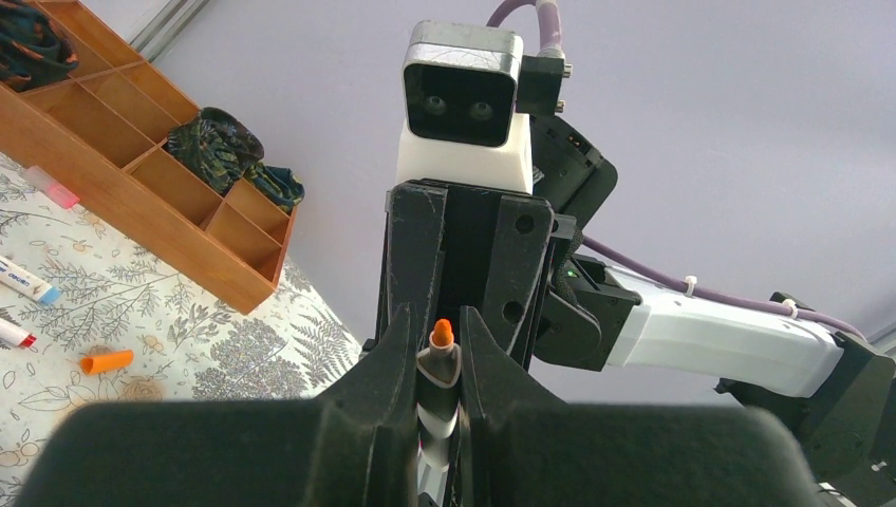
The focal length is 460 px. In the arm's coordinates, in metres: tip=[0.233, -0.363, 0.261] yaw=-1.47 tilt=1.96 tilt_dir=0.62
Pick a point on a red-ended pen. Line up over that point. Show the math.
Red-ended pen: pixel (17, 337)
Going straight down, the gripper lands: below the image
Offset right in the image: about -0.122 m
Offset up in the image: about 0.121 m
Image right, in the arm's axes = (cos(yaw), sin(yaw)) = (cos(-1.47), sin(-1.47)) = (0.101, -0.995)
Image up, in the arm's axes = (-sin(yaw), cos(yaw)) = (0.995, 0.101)
Move = offset right * image right + offset up * image up = -0.122 * (0.101, -0.995) + 0.121 * (0.995, 0.101) = (0.108, 0.134) m
Target = tip + move = (0.233, -0.363) + (0.108, 0.134) = (0.341, -0.229) m
Length of the move = sqrt(0.108^2 + 0.134^2) = 0.172 m
Lined up before moving (within 0.02 m)? 0.172 >= 0.02, so no
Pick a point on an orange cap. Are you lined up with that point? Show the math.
Orange cap: pixel (100, 363)
Going straight down, the gripper lands: below the image
Offset right in the image: about -0.082 m
Offset up in the image: about 0.144 m
Image right, in the arm's axes = (cos(yaw), sin(yaw)) = (cos(-1.47), sin(-1.47)) = (0.101, -0.995)
Image up, in the arm's axes = (-sin(yaw), cos(yaw)) = (0.995, 0.101)
Move = offset right * image right + offset up * image up = -0.082 * (0.101, -0.995) + 0.144 * (0.995, 0.101) = (0.135, 0.096) m
Target = tip + move = (0.233, -0.363) + (0.135, 0.096) = (0.368, -0.267) m
Length of the move = sqrt(0.135^2 + 0.096^2) = 0.166 m
Lined up (within 0.02 m)? 0.166 >= 0.02, so no
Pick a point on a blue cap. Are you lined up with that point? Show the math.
Blue cap: pixel (51, 296)
Going straight down, the gripper lands: below the image
Offset right in the image: about -0.140 m
Offset up in the image: about 0.160 m
Image right, in the arm's axes = (cos(yaw), sin(yaw)) = (cos(-1.47), sin(-1.47)) = (0.101, -0.995)
Image up, in the arm's axes = (-sin(yaw), cos(yaw)) = (0.995, 0.101)
Move = offset right * image right + offset up * image up = -0.140 * (0.101, -0.995) + 0.160 * (0.995, 0.101) = (0.145, 0.155) m
Target = tip + move = (0.233, -0.363) + (0.145, 0.155) = (0.378, -0.208) m
Length of the move = sqrt(0.145^2 + 0.155^2) = 0.212 m
Lined up (within 0.02 m)? 0.212 >= 0.02, so no
